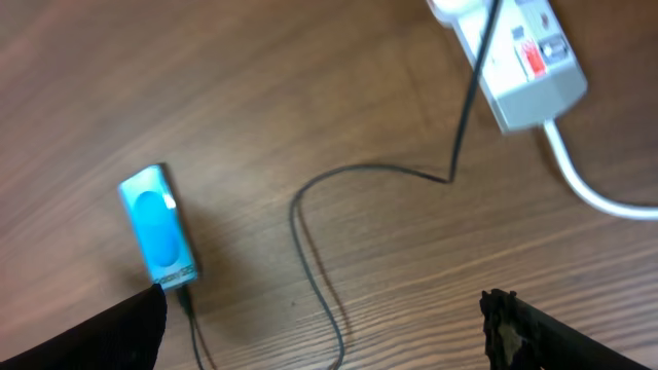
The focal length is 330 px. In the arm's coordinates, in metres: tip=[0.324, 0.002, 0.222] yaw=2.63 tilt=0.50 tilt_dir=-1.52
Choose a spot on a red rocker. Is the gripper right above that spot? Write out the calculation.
Red rocker: pixel (535, 63)
Where the gripper would land: (394, 217)
Gap right in the picture: about 0.111 m
Gap up in the picture: about 0.129 m
Picture right, in the arm's axes = (cos(yaw), sin(yaw)) = (cos(2.63), sin(2.63)) = (-0.872, 0.490)
Picture up, in the arm's axes = (-sin(yaw), cos(yaw)) = (-0.490, -0.872)
Move = gap right * picture right + gap up * picture up = 0.111 * (-0.872, 0.490) + 0.129 * (-0.490, -0.872) = (-0.160, -0.058) m
New position = tip + move = (0.324, 0.002) + (-0.160, -0.058) = (0.164, -0.056) m
Distance to move = sqrt((-0.160)^2 + (-0.058)^2) = 0.170 m
Lined up (within 0.02 m)? 0.170 >= 0.02, so no
